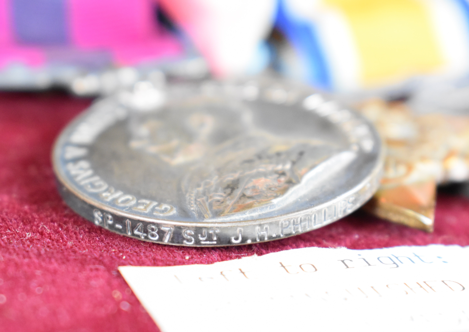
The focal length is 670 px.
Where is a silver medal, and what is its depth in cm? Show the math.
Pixel: (216, 162)
Opposite edges: (55, 166), (381, 159)
Size in pixels = √((381 − 55)² + (166 − 159)²) = 326 px
True size ≈ 3.6 cm
Distance = focal length × true size / size in pixels = 670 × 3.6 / 326 = 7.4 cm
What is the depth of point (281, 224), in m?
0.066
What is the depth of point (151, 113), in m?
0.087
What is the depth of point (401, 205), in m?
0.075
